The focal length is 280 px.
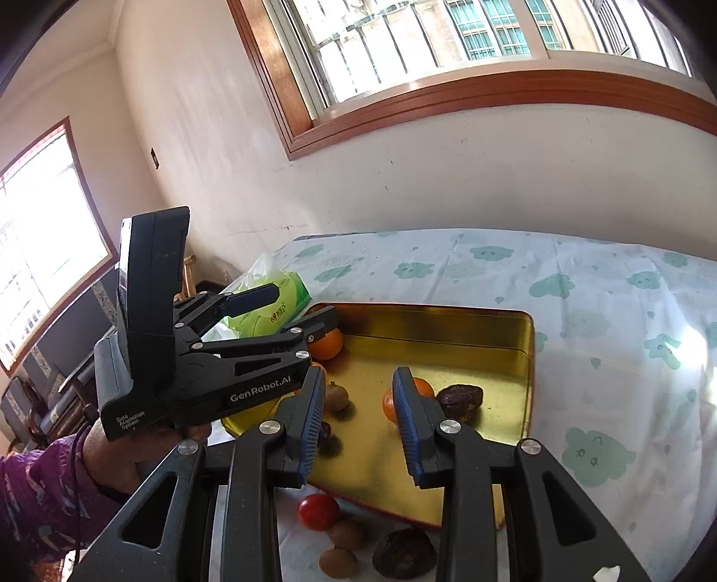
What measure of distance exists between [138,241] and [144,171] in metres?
2.974

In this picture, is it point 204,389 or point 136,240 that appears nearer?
point 136,240

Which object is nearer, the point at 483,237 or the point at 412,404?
the point at 412,404

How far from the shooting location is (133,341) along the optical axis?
89 millimetres

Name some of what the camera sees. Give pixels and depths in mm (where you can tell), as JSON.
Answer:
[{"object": "dark wrinkled fruit", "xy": [406, 558]}, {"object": "green tissue pack", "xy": [274, 309]}, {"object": "red tomato", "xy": [318, 511], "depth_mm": 145}, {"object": "gold metal tray", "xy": [448, 320], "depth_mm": 245}]

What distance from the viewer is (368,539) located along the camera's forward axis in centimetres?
13.8

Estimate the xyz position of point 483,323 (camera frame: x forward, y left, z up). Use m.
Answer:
(0.226, -0.112, -0.017)

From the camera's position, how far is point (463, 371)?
0.768 feet

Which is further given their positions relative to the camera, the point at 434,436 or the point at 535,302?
the point at 535,302

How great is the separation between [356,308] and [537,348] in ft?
0.627

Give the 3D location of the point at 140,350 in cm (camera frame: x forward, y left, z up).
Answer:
(9.3, 9.5, -2.0)

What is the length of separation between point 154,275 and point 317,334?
115 mm

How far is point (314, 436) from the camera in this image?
0.082 metres

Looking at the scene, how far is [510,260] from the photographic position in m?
0.346

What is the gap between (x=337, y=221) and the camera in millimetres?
852

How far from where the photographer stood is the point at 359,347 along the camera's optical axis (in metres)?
0.307

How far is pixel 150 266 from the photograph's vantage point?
9.0 cm

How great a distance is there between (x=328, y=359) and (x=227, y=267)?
183.3cm
